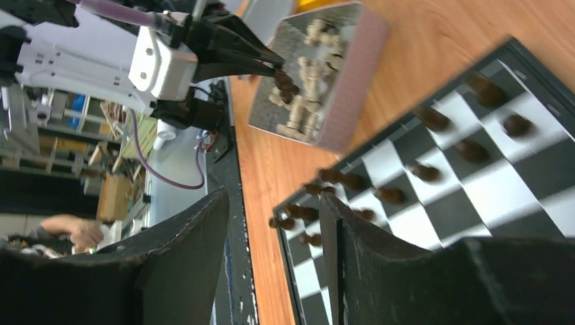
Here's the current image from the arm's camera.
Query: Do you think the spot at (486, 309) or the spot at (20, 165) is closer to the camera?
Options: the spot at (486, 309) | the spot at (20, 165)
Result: the spot at (486, 309)
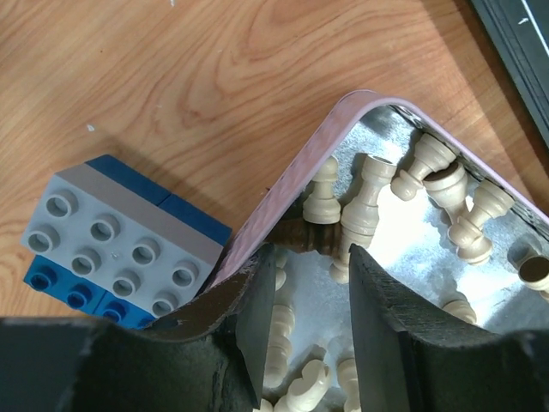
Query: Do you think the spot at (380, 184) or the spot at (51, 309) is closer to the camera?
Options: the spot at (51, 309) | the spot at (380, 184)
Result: the spot at (380, 184)
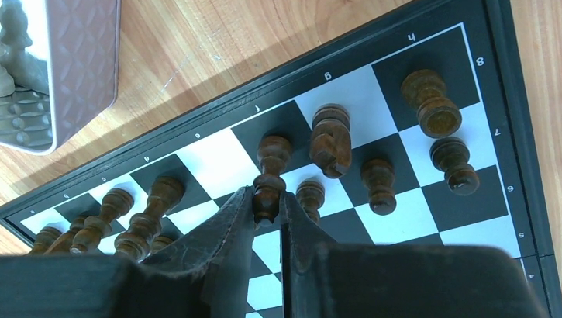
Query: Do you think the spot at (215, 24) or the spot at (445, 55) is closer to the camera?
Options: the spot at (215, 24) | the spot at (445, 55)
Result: the spot at (445, 55)
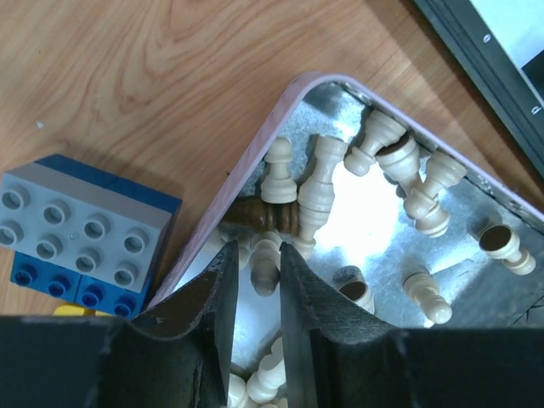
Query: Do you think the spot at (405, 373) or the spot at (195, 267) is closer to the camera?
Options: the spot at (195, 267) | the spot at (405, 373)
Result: the spot at (405, 373)
